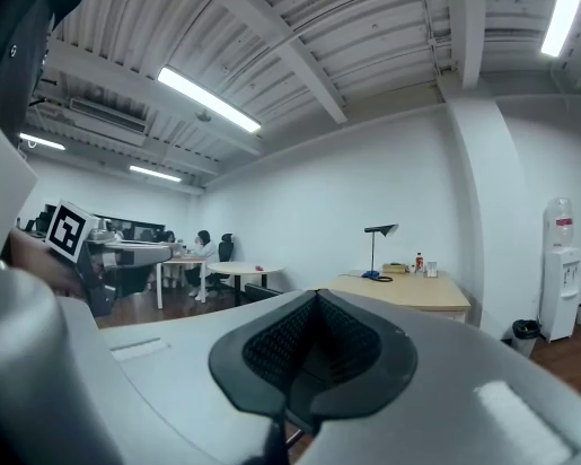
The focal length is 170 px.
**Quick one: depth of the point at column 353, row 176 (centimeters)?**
201.3 centimeters

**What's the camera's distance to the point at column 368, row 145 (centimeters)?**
187.0 centimeters

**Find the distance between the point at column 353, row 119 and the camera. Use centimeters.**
190.6 centimeters

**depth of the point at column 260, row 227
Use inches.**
124.1 inches

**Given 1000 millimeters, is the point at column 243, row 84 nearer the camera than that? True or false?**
False

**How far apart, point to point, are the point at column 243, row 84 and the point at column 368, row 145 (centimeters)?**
188.2 centimeters

